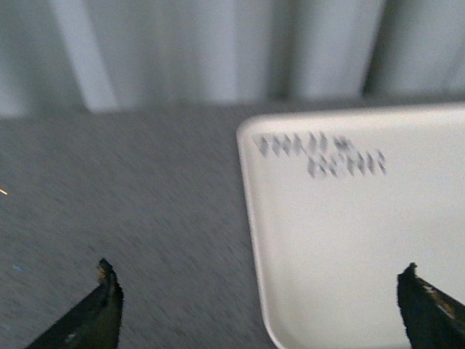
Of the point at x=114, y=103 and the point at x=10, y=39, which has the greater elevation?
the point at x=10, y=39
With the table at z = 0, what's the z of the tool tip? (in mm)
roughly 162 millimetres
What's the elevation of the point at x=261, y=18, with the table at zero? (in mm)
roughly 120 millimetres
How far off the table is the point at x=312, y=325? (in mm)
roughly 0 millimetres
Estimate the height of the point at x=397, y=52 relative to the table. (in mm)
roughly 74 millimetres
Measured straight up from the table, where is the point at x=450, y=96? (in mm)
roughly 22 millimetres
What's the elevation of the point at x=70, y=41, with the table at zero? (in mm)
roughly 100 millimetres
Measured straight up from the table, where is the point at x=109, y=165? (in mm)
roughly 0 millimetres
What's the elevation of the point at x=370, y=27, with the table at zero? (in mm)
roughly 108 millimetres
